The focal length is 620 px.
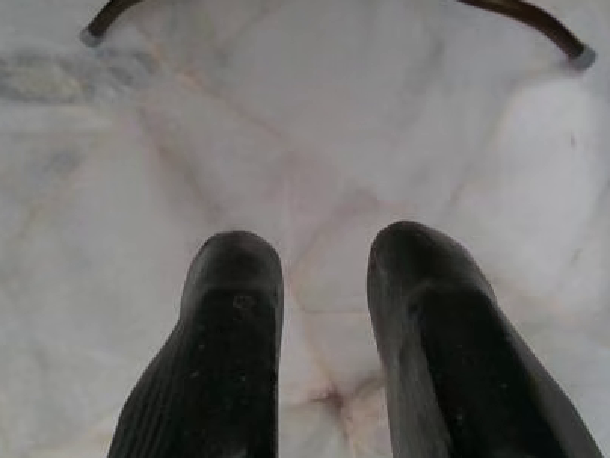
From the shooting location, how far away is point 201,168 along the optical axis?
764mm

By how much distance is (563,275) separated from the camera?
69.4cm

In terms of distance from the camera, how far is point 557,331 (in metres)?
0.680

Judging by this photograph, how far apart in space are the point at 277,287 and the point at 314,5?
79.6 centimetres

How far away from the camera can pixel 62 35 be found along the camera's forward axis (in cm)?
83.6

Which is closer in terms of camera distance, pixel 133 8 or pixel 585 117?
pixel 585 117

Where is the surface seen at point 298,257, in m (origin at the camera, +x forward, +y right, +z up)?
(0.722, -0.009, -0.034)

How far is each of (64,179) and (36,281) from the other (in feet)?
0.441

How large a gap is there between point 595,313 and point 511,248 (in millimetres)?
112

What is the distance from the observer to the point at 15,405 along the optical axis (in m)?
0.711

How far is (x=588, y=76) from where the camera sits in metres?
0.755

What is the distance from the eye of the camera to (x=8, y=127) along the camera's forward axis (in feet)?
2.662

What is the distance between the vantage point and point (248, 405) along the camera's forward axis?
0.063 m

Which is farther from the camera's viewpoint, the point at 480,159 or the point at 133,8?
the point at 133,8

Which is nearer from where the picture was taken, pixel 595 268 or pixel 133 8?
pixel 595 268

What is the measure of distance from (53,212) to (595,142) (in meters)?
0.662

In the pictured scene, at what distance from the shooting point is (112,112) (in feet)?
2.617

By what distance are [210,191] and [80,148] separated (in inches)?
7.34

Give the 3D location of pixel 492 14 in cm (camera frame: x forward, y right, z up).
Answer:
(79.0, 23.8, 27.3)

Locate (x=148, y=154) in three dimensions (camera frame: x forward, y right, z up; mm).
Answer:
(775, -198, 93)

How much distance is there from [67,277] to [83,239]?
5.0 cm
